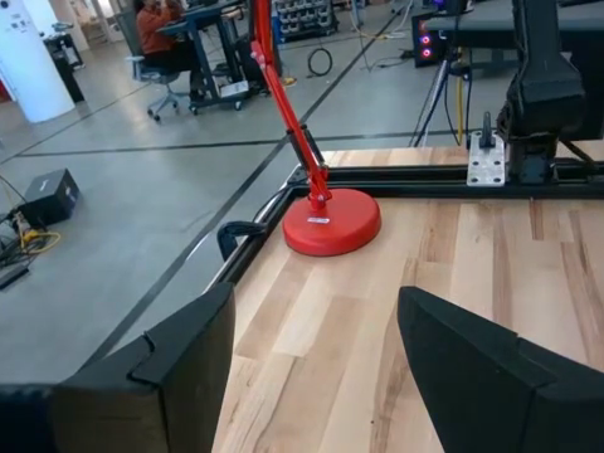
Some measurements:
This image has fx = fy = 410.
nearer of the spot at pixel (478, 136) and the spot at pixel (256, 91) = the spot at pixel (478, 136)
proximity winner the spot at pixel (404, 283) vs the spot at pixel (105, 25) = the spot at pixel (404, 283)
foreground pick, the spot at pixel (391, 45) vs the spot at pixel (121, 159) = the spot at pixel (121, 159)
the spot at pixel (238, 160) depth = 3.04 meters
